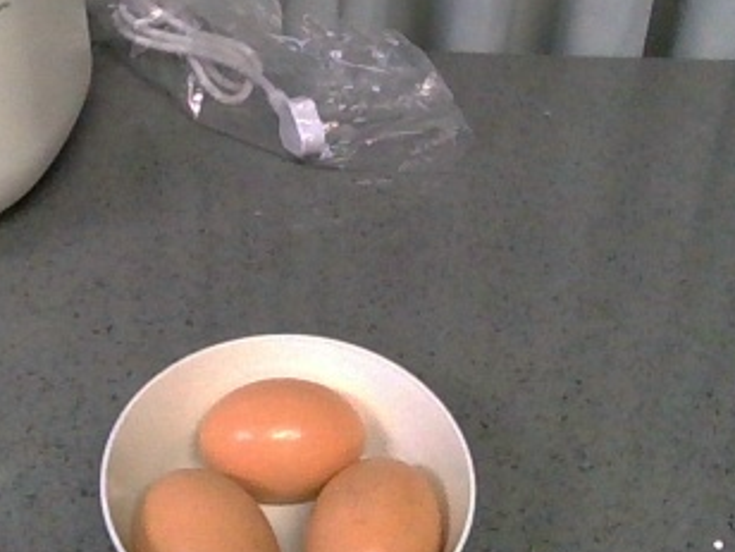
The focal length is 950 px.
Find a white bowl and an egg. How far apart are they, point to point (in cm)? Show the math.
White bowl: pixel (153, 440), depth ≈ 32.5 cm
Egg: pixel (280, 436), depth ≈ 32.1 cm
Offset across the image ≈ 4.3 cm
Depth offset = 32.5 − 32.1 = 0.4 cm
Distance = √(offset across the image² + depth offset²) = √(4.3² + 0.4²) = 4.3 cm
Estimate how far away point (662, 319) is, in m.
0.433
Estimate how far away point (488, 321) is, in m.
0.430
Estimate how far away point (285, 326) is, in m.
0.427
